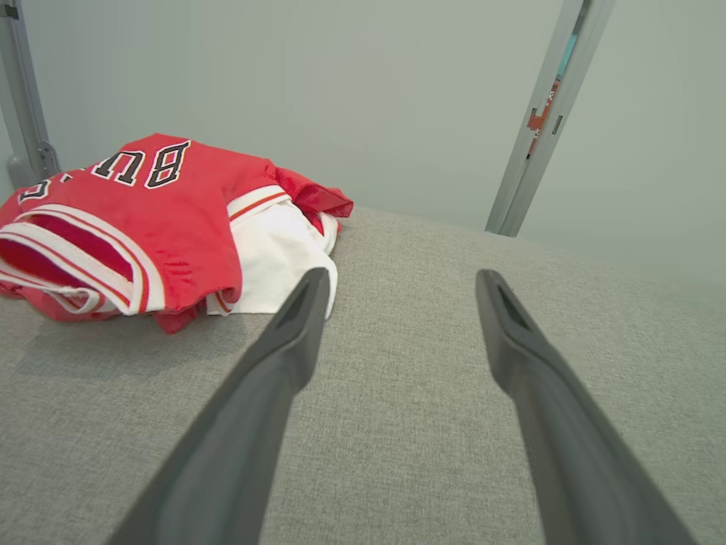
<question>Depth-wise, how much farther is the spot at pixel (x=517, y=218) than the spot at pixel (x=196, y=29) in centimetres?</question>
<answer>I'd say 11.4 cm.</answer>
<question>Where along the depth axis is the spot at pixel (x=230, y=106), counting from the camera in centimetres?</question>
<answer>71.0 cm or so.</answer>
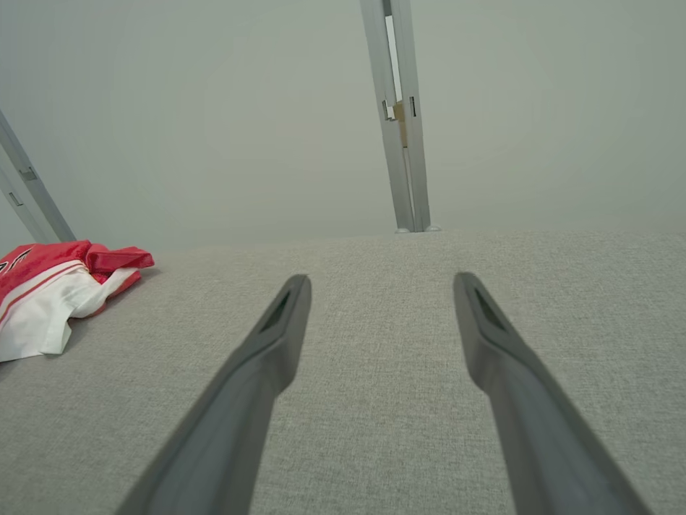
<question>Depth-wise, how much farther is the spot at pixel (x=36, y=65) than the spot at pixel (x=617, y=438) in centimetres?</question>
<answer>I'd say 62.8 cm.</answer>
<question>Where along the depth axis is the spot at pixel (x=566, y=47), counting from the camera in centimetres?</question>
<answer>53.3 cm or so.</answer>
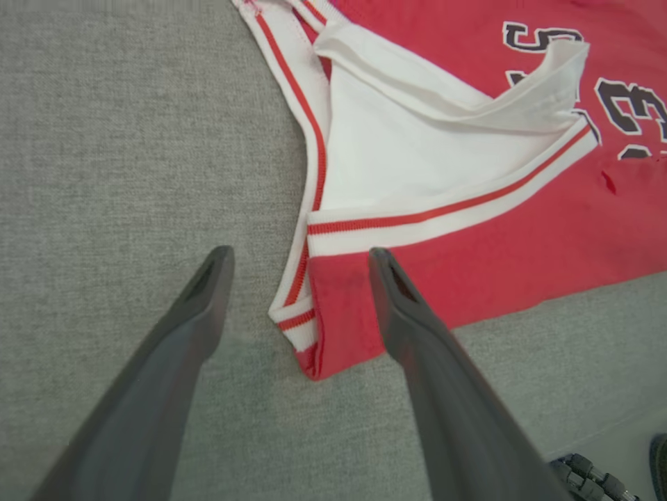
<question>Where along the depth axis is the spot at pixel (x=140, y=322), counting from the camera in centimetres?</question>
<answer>10.8 cm or so.</answer>
